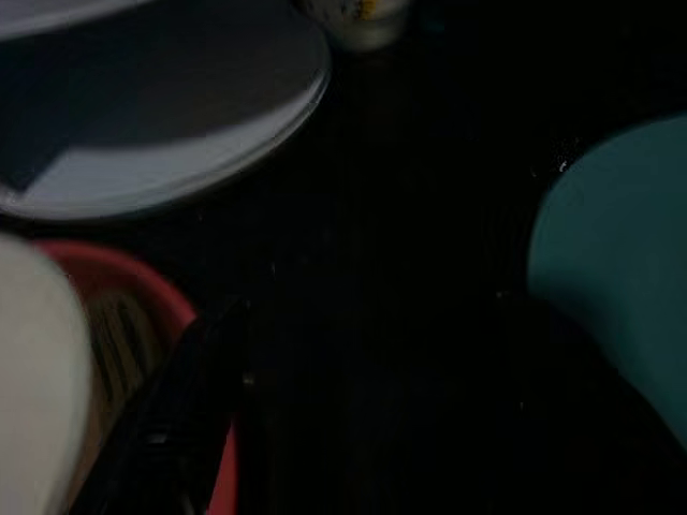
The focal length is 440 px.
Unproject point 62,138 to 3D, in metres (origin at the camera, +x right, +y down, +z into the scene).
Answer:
(-0.167, -0.068, 0.253)

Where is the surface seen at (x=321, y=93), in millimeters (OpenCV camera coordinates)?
(-16, -97, 261)

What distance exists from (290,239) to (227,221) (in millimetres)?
38

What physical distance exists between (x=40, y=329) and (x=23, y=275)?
25 millimetres

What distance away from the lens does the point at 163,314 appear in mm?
177

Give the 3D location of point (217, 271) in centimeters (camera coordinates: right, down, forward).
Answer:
(-6.3, 0.8, 21.0)

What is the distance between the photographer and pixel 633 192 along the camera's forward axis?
7.78 inches

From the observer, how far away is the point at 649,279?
0.177 metres

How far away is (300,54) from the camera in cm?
28.3

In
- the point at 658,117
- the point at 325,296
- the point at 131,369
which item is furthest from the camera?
the point at 658,117

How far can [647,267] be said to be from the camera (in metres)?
0.181

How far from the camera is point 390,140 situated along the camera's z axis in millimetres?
257

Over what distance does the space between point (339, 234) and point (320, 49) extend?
0.468 feet

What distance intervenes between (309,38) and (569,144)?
178mm

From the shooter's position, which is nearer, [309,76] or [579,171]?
[579,171]

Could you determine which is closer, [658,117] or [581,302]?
[581,302]

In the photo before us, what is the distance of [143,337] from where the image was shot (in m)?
0.170

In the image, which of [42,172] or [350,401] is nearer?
[350,401]

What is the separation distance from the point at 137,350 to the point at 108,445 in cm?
11.0

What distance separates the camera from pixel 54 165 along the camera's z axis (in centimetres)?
24.0

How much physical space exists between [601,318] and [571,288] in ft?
0.050

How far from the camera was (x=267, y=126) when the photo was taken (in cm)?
24.6

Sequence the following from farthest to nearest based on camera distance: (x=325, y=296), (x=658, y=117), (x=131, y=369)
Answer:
(x=658, y=117) > (x=325, y=296) > (x=131, y=369)
